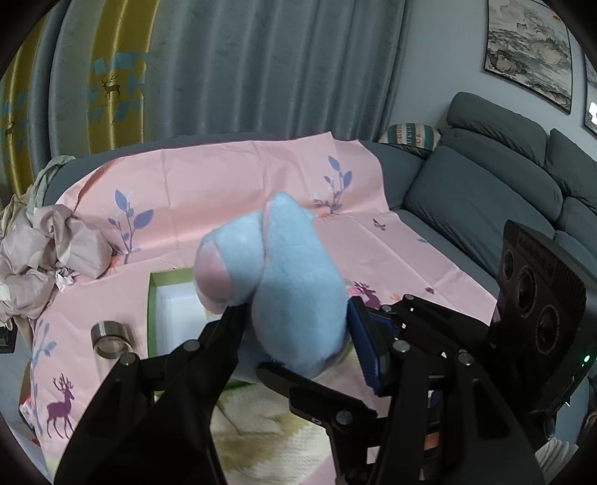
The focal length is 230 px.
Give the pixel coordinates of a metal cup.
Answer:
(110, 340)

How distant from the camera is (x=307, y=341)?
9.5 centimetres

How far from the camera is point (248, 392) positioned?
21.1 cm

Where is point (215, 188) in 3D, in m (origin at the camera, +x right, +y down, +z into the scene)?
(-0.202, -0.134, 0.511)

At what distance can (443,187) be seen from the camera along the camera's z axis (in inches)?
30.79

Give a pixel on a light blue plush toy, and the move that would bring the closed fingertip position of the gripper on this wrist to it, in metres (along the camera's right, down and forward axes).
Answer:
[295,284], offset (-0.001, -0.018, -0.037)

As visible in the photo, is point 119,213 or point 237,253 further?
point 119,213

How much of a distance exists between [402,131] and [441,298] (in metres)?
0.893

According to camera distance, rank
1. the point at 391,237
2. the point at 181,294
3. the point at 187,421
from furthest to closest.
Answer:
the point at 391,237 → the point at 181,294 → the point at 187,421

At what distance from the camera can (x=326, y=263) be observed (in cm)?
10.3

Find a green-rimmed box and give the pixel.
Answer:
[151, 313]

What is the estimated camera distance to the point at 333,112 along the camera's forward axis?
1096mm

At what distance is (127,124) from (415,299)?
0.986m

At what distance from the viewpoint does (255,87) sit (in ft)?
2.657

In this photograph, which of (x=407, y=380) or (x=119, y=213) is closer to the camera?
(x=407, y=380)

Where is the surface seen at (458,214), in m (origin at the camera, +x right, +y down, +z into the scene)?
(0.610, -0.114, 0.720)

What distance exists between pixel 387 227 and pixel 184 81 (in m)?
0.928

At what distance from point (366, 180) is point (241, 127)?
57.6 centimetres

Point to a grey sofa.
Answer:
(496,187)

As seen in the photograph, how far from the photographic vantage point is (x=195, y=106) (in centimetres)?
72.3

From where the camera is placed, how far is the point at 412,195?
0.892m
